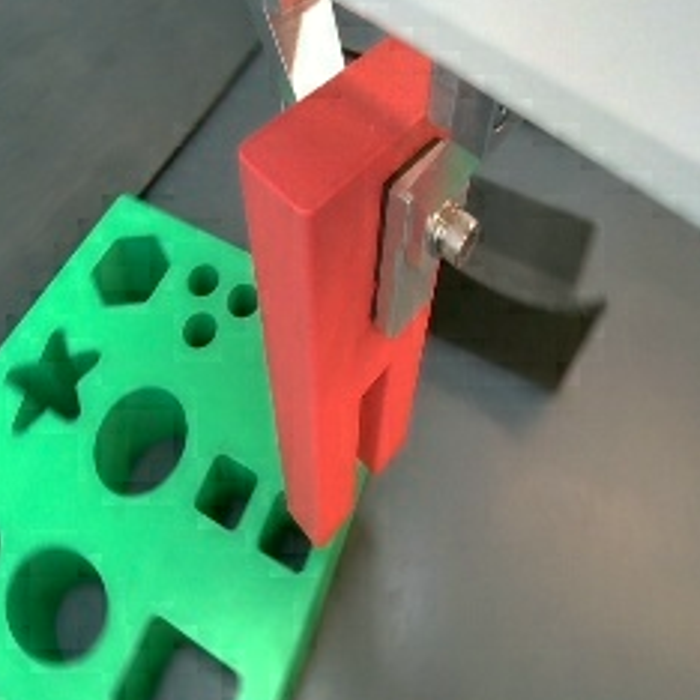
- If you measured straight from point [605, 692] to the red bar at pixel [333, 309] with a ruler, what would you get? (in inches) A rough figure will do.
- approx 10 in
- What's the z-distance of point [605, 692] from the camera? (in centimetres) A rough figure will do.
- Roughly 26 cm.
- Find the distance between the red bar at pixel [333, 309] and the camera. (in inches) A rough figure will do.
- It's about 5 in away.
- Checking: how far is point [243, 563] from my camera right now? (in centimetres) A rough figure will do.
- Roughly 23 cm.
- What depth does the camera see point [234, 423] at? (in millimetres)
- About 270 mm.
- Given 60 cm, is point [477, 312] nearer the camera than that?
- yes
